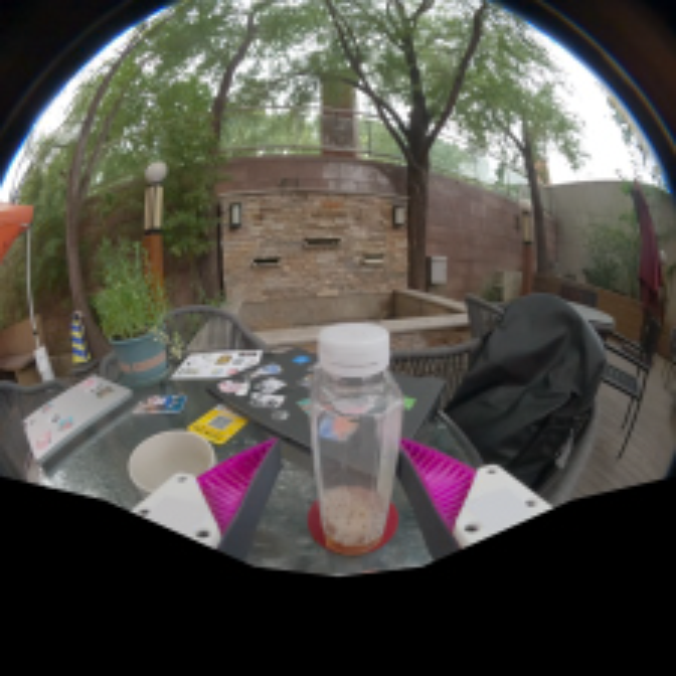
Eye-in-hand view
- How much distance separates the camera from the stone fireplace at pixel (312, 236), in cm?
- 327.6 cm
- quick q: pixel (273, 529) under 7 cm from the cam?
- No
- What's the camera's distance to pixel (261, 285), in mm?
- 3286 mm
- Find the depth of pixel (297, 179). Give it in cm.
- 307.6 cm
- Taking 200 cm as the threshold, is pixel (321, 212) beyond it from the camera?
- Yes
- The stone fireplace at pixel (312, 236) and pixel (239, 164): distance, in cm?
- 148.7 cm
